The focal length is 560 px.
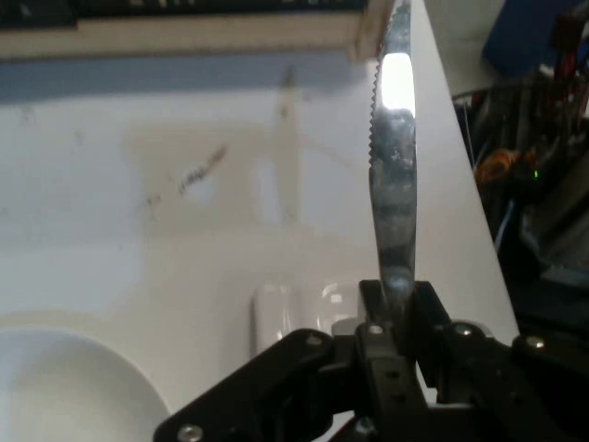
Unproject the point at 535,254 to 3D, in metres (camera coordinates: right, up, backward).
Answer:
(0.286, -0.040, -0.673)

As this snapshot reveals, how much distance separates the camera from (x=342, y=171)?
0.367m

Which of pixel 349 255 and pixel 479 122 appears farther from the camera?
pixel 479 122

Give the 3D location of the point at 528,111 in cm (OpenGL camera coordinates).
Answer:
(28.0, 13.1, -67.8)

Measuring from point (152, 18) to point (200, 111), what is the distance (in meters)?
0.065

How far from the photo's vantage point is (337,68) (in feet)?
1.325

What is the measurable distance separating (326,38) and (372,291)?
249mm

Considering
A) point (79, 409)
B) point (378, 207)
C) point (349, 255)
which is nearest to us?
point (378, 207)

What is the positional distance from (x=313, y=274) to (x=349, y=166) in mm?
80

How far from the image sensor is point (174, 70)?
0.394 meters

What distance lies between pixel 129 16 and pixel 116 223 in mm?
126

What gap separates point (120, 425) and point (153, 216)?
0.122m

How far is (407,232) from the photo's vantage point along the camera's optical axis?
0.575 feet

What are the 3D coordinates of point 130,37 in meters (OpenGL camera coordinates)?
(-0.103, 0.116, -0.358)

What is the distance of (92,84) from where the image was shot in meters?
0.384

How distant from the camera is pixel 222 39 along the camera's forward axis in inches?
14.58

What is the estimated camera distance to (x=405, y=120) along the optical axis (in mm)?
179

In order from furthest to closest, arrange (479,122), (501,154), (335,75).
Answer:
(479,122) > (501,154) > (335,75)

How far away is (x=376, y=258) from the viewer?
1.124 feet

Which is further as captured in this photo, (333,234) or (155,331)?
(333,234)

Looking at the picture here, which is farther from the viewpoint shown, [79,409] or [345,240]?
[345,240]

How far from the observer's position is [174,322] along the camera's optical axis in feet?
1.043

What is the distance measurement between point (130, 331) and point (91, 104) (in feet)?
0.521
